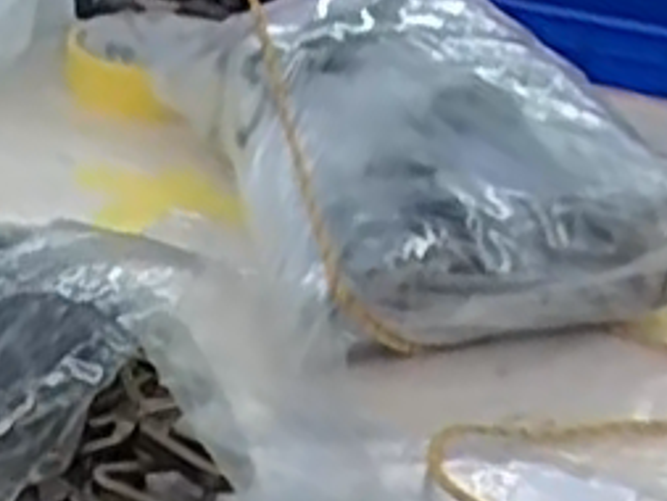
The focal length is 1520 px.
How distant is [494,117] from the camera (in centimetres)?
54.4

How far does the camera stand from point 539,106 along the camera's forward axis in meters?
0.550

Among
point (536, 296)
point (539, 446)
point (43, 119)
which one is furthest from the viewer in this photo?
point (43, 119)

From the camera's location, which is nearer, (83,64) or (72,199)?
(72,199)

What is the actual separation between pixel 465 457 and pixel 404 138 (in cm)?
12.4

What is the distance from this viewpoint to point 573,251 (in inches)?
21.24

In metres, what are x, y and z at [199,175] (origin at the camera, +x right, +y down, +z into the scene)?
(-0.059, -0.033, 0.670)

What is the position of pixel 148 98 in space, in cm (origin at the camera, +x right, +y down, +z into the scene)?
(-8.4, -6.9, 69.8)

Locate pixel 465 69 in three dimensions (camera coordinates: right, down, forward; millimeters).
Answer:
(49, -67, 561)

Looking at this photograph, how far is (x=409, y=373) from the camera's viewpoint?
0.527 meters

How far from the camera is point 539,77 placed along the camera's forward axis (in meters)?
0.568

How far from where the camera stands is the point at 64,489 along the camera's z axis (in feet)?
1.400

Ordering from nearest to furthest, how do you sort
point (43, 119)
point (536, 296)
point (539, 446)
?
point (539, 446)
point (536, 296)
point (43, 119)

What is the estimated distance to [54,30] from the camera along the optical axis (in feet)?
2.422

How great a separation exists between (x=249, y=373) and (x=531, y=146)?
13.1cm

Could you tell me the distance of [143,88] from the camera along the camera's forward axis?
0.700 m

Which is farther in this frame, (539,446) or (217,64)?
(217,64)

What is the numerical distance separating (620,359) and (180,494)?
0.196m

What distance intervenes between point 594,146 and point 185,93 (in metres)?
0.207

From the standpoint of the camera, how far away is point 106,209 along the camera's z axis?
633 millimetres

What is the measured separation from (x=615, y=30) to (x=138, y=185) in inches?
59.87

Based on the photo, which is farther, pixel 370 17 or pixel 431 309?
pixel 370 17

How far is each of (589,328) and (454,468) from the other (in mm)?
117
